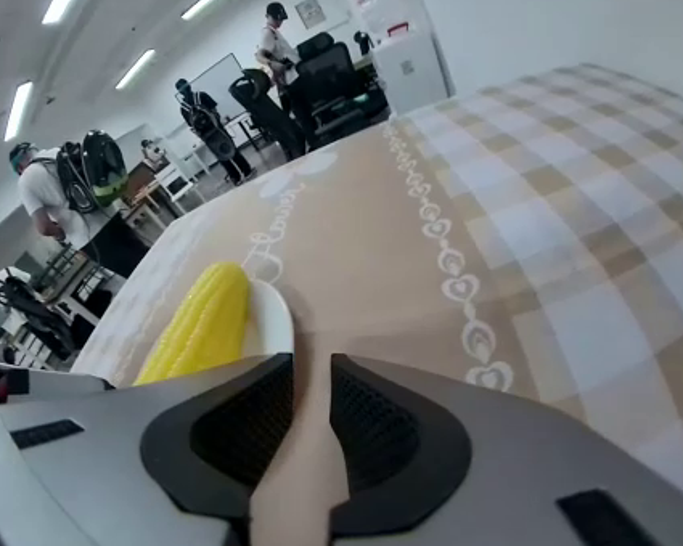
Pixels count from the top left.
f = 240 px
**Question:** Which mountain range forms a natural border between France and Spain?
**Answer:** The Pyrenees form a natural border between France and Spain.

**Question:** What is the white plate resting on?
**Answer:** The white plate is on the table, which is covered with a patterned tablecloth.

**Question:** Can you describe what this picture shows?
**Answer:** A gripper reaches over a table with a patterned tablecloth and a toy-like ear of corn on a plate, while several people stand in a bright room behind it.

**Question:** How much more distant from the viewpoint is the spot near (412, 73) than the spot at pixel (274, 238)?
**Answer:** 64.7 cm

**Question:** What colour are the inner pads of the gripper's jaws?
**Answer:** Black

